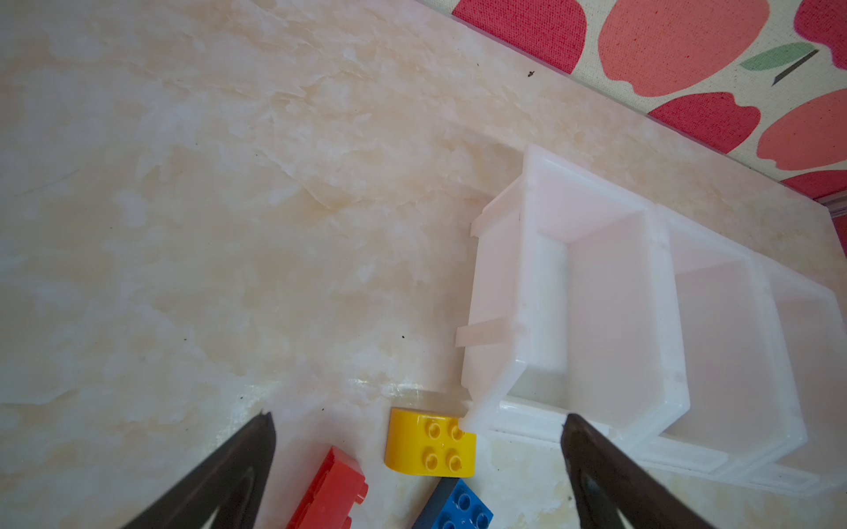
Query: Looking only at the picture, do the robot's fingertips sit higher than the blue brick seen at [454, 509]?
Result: Yes.
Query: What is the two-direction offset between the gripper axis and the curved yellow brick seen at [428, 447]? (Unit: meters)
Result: The gripper should go 0.008m to the right and 0.096m down.
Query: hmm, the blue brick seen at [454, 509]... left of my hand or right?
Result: Right, that's it.
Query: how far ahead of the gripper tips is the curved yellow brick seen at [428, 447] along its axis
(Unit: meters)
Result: About 0.056m.
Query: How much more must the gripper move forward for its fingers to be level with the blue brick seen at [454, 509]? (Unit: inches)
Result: That'd be 1.4in.
